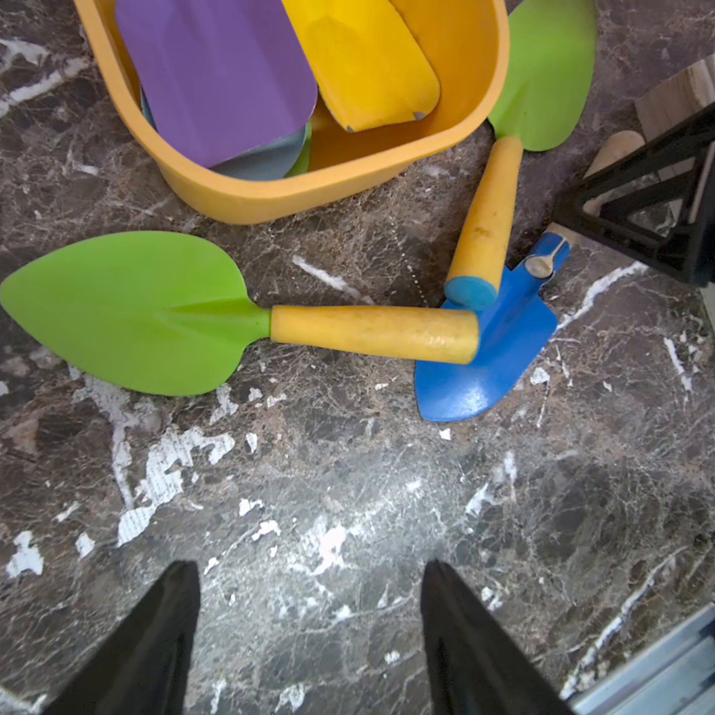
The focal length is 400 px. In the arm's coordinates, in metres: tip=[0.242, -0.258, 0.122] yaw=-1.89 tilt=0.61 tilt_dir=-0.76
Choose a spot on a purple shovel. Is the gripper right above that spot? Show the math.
Purple shovel: at (217, 53)
Spot straight below the gripper: (247, 480)
Error right in the picture: about -0.019 m
Error up in the picture: about 0.180 m
Picture right, in the arm's axes = (cos(yaw), sin(yaw)) = (cos(-1.89), sin(-1.89)) = (-0.314, -0.949)
Picture up, in the arm's axes = (-sin(yaw), cos(yaw)) = (0.949, -0.314)
Move = error right * picture right + error up * picture up = -0.019 * (-0.314, -0.949) + 0.180 * (0.949, -0.314) = (0.177, -0.038) m
Goal = tip + move = (0.242, -0.258) + (0.177, -0.038) = (0.419, -0.296) m
Length of the move = sqrt(0.177^2 + (-0.038)^2) = 0.181 m
Lined up (within 0.02 m)? 0.181 >= 0.02, so no
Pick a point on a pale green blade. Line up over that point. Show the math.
Pale green blade: at (543, 98)
Spot straight below the gripper: (247, 480)
Error right in the picture: about 0.178 m
Error up in the picture: about 0.210 m
Picture right, in the arm's axes = (cos(yaw), sin(yaw)) = (cos(-1.89), sin(-1.89)) = (-0.314, -0.949)
Picture up, in the arm's axes = (-sin(yaw), cos(yaw)) = (0.949, -0.314)
Move = error right * picture right + error up * picture up = 0.178 * (-0.314, -0.949) + 0.210 * (0.949, -0.314) = (0.143, -0.235) m
Goal = tip + move = (0.242, -0.258) + (0.143, -0.235) = (0.385, -0.493) m
Length of the move = sqrt(0.143^2 + (-0.235)^2) = 0.275 m
Lined up before the move (within 0.02 m)? 0.275 >= 0.02, so no
